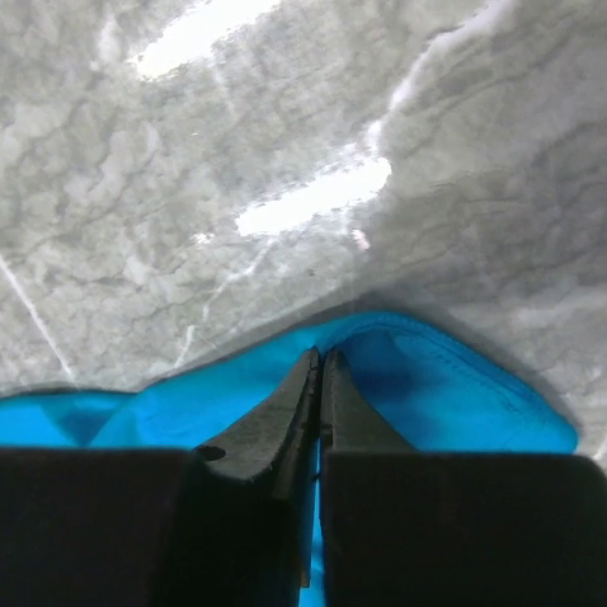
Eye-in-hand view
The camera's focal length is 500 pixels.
Prompt: The blue cloth at pixel (446, 398) left of the gripper? True or false?
Response: false

